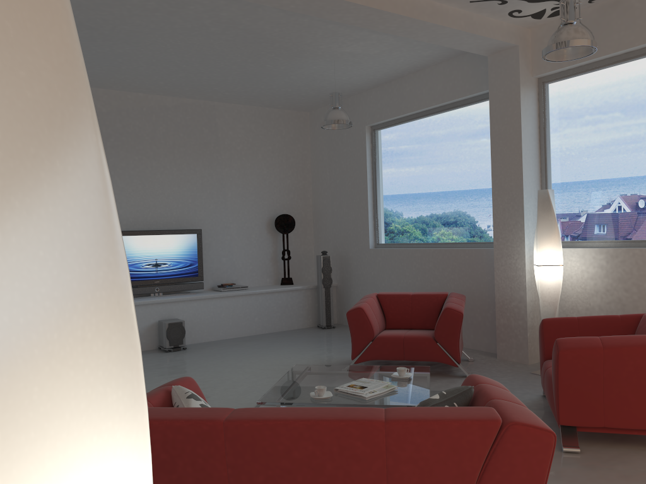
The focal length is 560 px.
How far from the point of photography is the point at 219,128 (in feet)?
28.0

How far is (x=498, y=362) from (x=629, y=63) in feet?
10.4

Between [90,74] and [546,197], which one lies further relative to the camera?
[90,74]

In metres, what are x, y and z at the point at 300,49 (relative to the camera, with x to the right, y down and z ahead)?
(-0.25, -2.15, 6.25)

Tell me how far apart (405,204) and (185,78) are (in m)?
3.36

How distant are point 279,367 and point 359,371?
1706mm

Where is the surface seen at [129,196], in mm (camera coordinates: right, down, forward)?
(-2687, -634, 7750)

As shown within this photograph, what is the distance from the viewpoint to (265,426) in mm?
2046

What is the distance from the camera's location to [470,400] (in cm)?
252

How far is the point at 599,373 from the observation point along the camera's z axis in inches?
138

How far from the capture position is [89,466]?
18.8 inches

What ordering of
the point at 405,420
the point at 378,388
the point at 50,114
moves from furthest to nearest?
the point at 378,388, the point at 405,420, the point at 50,114

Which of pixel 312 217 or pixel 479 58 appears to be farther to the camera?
pixel 312 217

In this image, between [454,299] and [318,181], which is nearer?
[454,299]

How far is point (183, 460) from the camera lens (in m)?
2.10

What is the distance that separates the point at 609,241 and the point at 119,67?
571 centimetres

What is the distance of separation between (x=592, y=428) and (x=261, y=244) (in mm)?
6075

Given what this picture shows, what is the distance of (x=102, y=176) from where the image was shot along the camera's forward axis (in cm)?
53

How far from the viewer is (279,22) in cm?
544

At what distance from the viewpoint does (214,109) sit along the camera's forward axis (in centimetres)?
847

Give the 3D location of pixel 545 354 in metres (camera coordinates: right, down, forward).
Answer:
(1.74, 0.88, 4.39)

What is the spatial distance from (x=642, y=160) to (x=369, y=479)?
14.5ft

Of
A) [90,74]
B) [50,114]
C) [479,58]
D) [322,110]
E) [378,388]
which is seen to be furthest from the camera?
[322,110]
